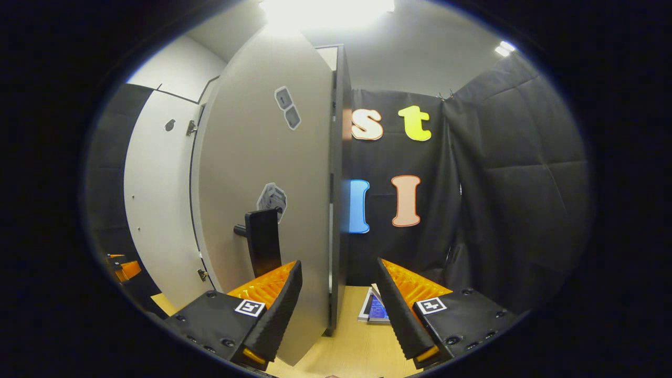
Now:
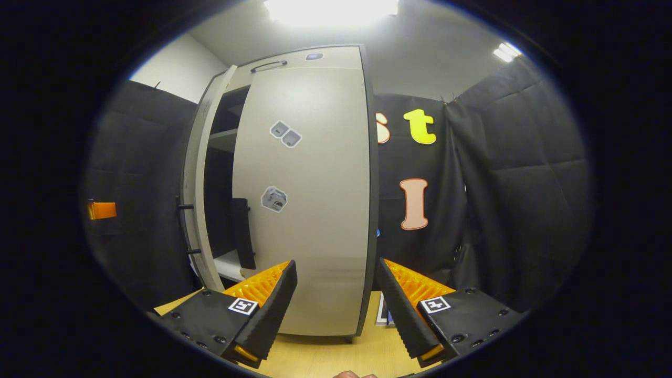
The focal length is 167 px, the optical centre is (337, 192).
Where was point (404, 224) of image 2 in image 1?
[395, 221]
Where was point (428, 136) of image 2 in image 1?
[422, 133]
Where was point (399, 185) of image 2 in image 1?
[391, 181]
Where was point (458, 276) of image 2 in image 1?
[450, 276]
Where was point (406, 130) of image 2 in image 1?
[400, 127]
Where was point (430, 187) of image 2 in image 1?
[423, 184]
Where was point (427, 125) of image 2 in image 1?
[422, 121]
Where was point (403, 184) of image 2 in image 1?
[395, 180]
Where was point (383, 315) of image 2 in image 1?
[366, 311]
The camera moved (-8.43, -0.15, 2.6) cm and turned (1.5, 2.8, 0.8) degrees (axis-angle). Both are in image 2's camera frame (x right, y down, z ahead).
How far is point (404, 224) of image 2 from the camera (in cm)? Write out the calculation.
Same point in image 1: (395, 221)
Lens distortion: too large to triangulate
Estimated depth ≈ 78.8 cm
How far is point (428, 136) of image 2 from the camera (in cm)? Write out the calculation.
Same point in image 1: (422, 133)
Lens distortion: too large to triangulate
Estimated depth ≈ 83.5 cm
